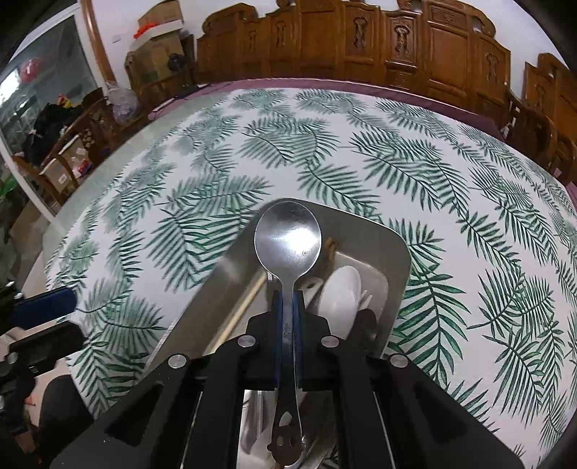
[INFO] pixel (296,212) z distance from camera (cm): 14.7
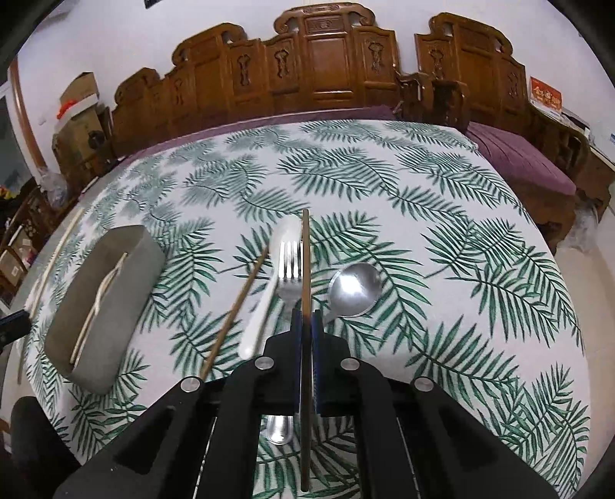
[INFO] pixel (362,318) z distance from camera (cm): 19.0
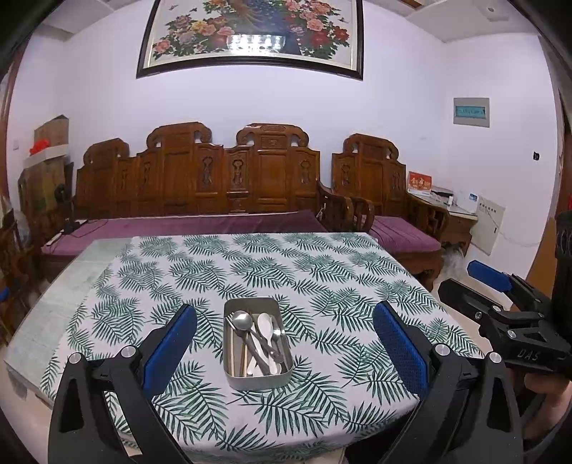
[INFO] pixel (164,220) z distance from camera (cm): 133.9
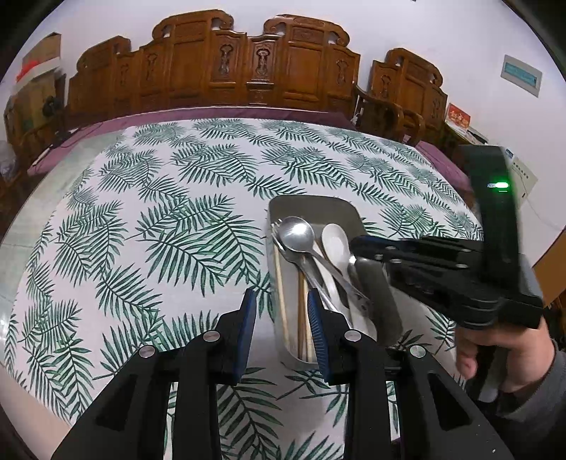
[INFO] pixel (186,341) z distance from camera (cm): 19.8
